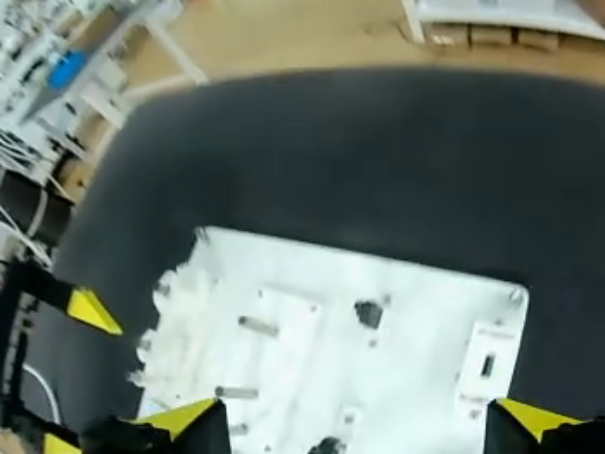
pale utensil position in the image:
pale utensil not found
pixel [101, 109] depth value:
47.6in
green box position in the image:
green box not found
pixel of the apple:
can't see any apple
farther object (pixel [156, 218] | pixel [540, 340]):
pixel [156, 218]
